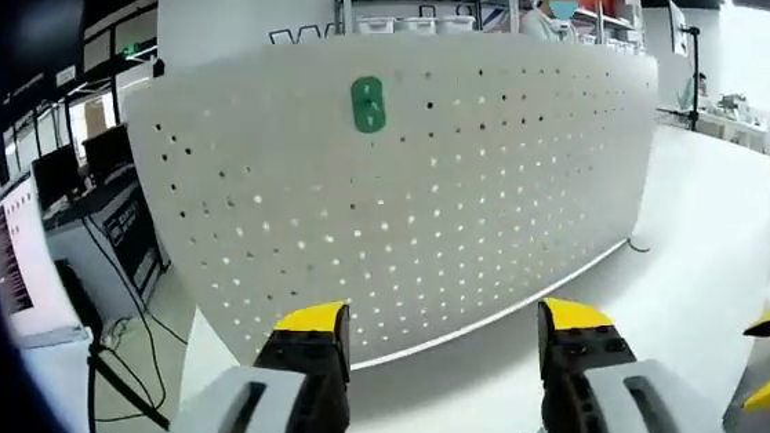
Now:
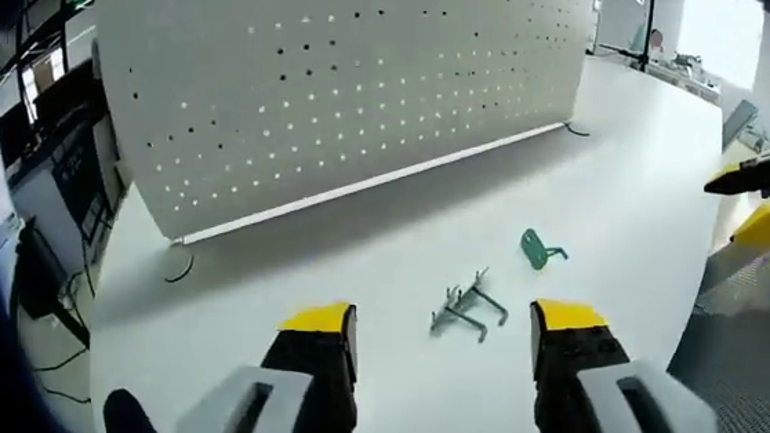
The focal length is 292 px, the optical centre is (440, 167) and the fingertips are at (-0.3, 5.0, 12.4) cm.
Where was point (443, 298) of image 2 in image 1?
out of view
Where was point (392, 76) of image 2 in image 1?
[454, 248]
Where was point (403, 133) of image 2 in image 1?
[463, 290]
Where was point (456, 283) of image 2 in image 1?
out of view
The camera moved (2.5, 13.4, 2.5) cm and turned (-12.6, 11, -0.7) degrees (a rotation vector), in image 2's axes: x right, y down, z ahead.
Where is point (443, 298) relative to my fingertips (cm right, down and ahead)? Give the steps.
Same point in image 1: out of view, so can't triangulate
Depth ≈ 22.7 cm
Right of the camera ≈ 0.3 cm
Down from the camera ≈ 10.9 cm
From the fingertips = (right, down, depth) - fingertips = (0.3, 10.9, 22.7) - (-0.3, 5.0, 12.4) = (0.6, 5.9, 10.3) cm
Is that point where the fingertips would close? no
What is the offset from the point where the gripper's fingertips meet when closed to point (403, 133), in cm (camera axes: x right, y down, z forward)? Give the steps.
Same point in image 1: (463, 290)
Lens distortion: too large to triangulate
Depth ≈ 34.8 cm
Right of the camera = (x - centre x) × depth / focal length = (403 - 440) × 34.8 / 292 = -4.4 cm
Down from the camera = (y - centre y) × depth / focal length = (133 - 167) × 34.8 / 292 = -4.1 cm
From the fingertips = (right, down, depth) - fingertips = (-4.4, -4.1, 34.8) - (-0.3, 5.0, 12.4) = (-4.1, -9.1, 22.4) cm
Is that point where the fingertips would close? no
